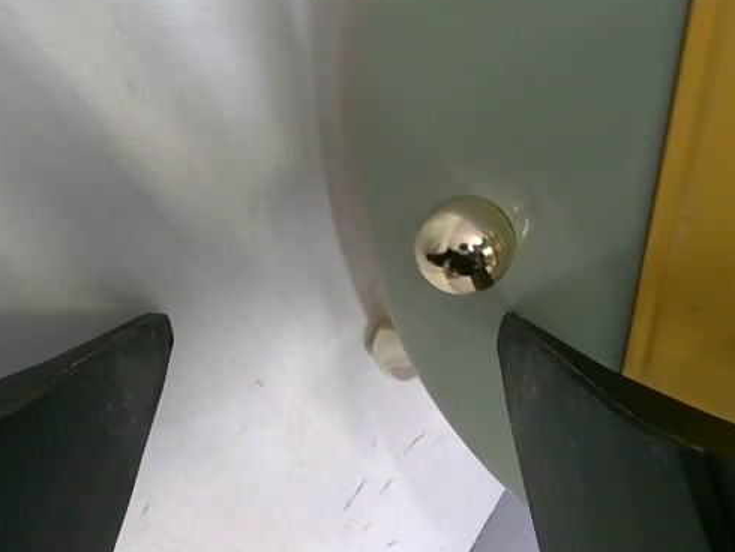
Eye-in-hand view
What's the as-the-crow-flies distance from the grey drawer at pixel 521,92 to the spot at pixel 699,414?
2.5 inches.

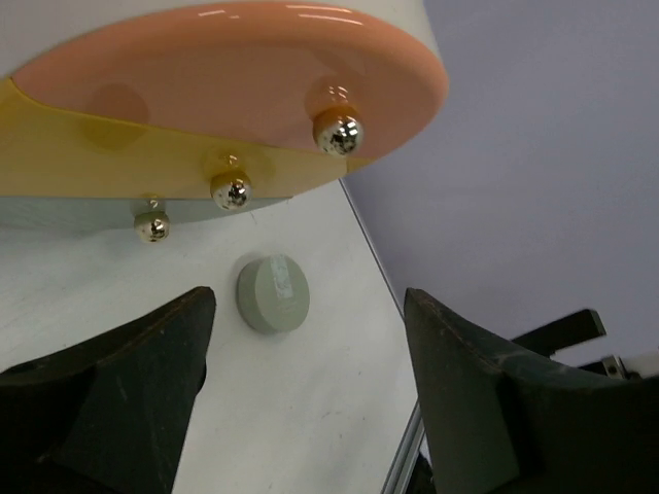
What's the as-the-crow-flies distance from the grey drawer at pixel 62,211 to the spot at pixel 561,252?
23.2 inches.

